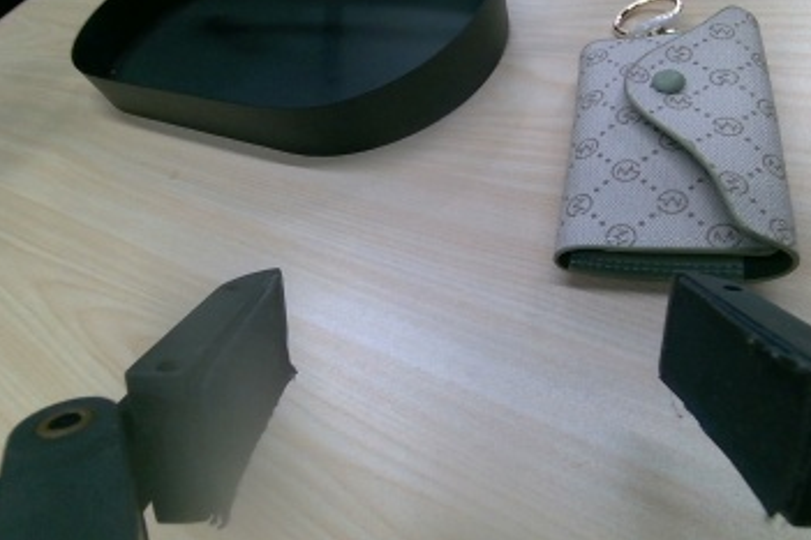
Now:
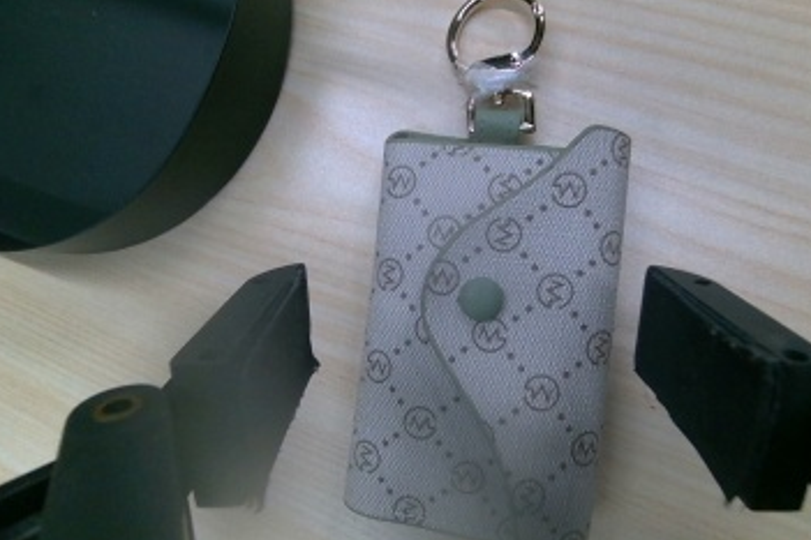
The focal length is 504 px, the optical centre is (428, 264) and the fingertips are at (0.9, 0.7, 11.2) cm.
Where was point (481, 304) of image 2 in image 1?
[669, 81]
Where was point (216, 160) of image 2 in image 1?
[463, 77]
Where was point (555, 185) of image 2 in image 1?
[711, 29]
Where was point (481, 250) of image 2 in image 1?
[664, 62]
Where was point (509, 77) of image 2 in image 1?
[663, 19]
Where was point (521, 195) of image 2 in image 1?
[687, 34]
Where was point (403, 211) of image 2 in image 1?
[600, 67]
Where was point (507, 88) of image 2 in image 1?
[662, 27]
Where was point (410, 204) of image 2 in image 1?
[605, 63]
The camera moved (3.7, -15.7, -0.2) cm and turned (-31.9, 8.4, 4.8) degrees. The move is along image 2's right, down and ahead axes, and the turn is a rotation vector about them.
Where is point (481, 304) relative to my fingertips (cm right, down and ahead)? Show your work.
In image 1: (669, 81)
Lens distortion: small
Without the rotation = (669, 81) rotated by (31.9, -8.4, -4.8) degrees = (641, -371)
Parallax in y = -371 - 304 = -675 px
Pixels from centre = -371 - 264 = -635 px
Depth = (focal length * move down - pixels from centre * move ahead) / parallax = (504 * (-15.7) - (-635) * (-0.2)) / (-675) = (-7912.8 - 127) / (-675) = -8039.8 / (-675) = 11.9 cm
Right of the camera = (x - centre x) * depth / focal length = (481 - 428) * 11.9 / 504 = 1.3 cm
Down from the camera = (y - centre y) * depth / focal length = (304 - 264) * 11.9 / 504 = 0.9 cm
Offset = (right, down, depth) - fingertips = (1.3, 0.9, 11.9) - (0.9, 0.7, 11.2) = (0.4, 0.2, 0.7) cm
Between the fingers? maybe
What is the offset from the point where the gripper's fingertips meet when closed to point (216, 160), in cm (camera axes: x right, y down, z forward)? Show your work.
In image 1: (463, 77)
Lens distortion: small
Without the rotation = (463, 77) rotated by (31.9, -8.4, -4.8) degrees = (345, -389)
Parallax in y = -389 - 160 = -549 px
Pixels from centre = -389 - 264 = -653 px
Depth = (focal length * move down - pixels from centre * move ahead) / parallax = (504 * (-15.7) - (-653) * (-0.2)) / (-549) = (-7912.8 - 130.6) / (-549) = -8043.4 / (-549) = 14.7 cm
Right of the camera = (x - centre x) * depth / focal length = (216 - 428) * 14.7 / 504 = -6.2 cm
Down from the camera = (y - centre y) * depth / focal length = (160 - 264) * 14.7 / 504 = -3.0 cm
Offset = (right, down, depth) - fingertips = (-6.2, -3.0, 14.7) - (0.9, 0.7, 11.2) = (-7.1, -3.7, 3.5) cm
Between the fingers? no
